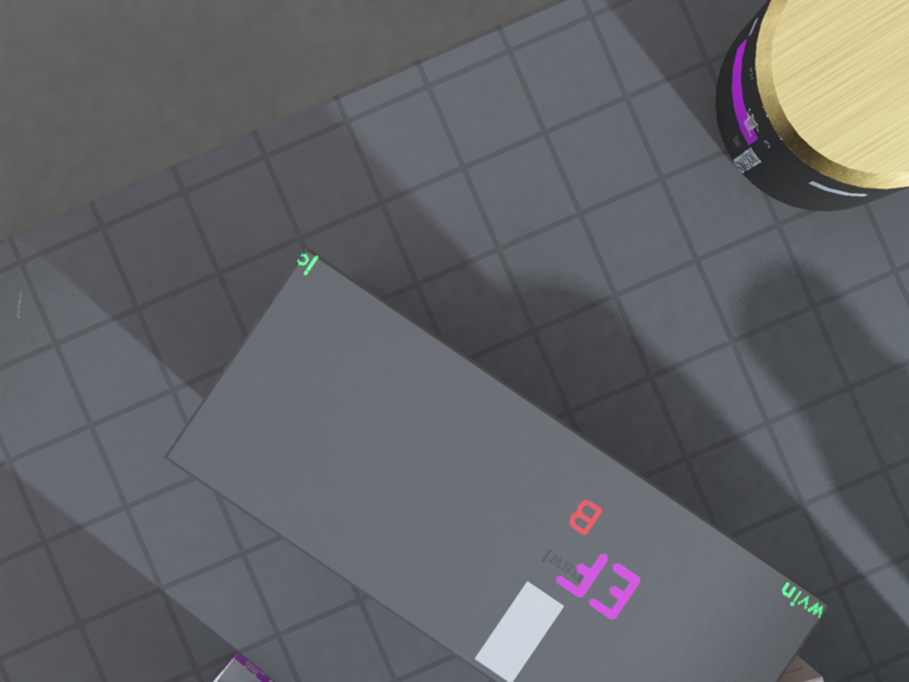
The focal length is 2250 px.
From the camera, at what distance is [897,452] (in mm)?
764

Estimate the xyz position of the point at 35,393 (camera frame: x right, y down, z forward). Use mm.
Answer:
(-142, 18, 764)

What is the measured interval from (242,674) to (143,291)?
0.441 feet

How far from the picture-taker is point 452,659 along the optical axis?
76.3cm

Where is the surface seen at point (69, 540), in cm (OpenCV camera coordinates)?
(-13.0, 6.8, 76.4)

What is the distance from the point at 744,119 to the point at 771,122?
42 millimetres

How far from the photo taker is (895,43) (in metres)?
0.655

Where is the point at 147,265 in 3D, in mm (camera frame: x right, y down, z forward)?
(-104, -25, 764)

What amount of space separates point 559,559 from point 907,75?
0.630 ft

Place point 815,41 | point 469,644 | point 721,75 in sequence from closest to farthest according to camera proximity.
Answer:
point 469,644
point 815,41
point 721,75

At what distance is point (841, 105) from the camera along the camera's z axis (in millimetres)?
655

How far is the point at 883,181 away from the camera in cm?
65.7

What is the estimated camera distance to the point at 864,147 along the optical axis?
2.148 ft

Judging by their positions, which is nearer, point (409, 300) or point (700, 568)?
point (700, 568)

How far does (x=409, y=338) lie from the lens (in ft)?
1.849

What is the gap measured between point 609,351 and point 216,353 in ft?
0.438

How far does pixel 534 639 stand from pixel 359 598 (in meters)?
0.208

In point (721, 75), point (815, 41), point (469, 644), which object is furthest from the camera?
point (721, 75)

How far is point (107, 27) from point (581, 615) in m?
0.971

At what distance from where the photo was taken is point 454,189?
765 millimetres

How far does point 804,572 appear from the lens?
76.4 cm
